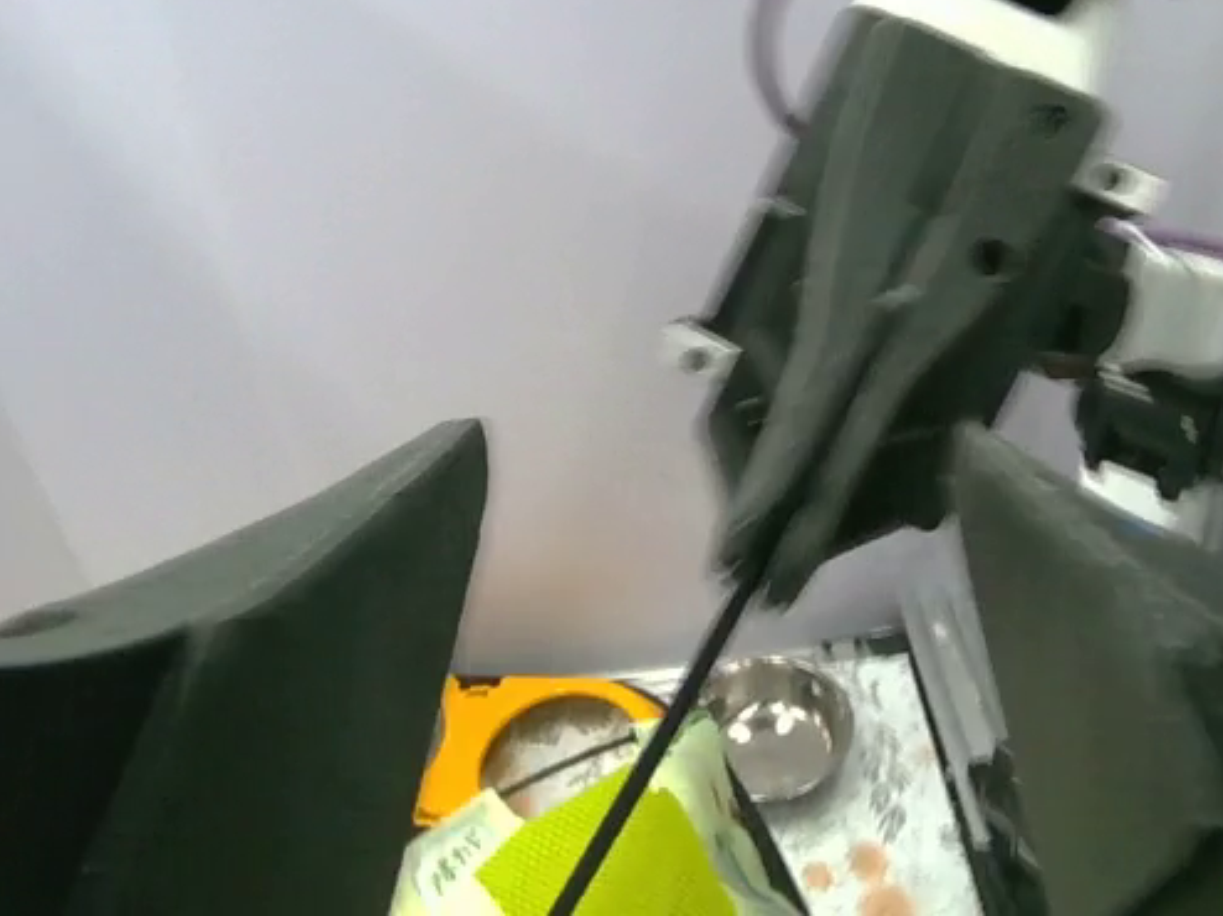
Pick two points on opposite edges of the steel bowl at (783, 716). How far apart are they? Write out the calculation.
Physical size ≈ 11.3 cm
Edge pixels: (759, 659), (813, 790)
Size in the image = √((813 - 759)² + (790 - 659)²) = 142 px
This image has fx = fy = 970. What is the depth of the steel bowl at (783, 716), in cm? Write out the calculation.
Distance from the camera = focal length · physical size / size in the image = 970 · 11.3 / 142 = 77.2 cm
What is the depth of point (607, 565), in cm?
86.4
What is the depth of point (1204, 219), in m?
0.767
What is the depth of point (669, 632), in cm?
90.4
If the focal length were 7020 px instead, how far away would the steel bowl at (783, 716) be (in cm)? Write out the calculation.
Distance from the camera = focal length · physical size / size in the image = 7020 · 11.3 / 142 = 558.6 cm
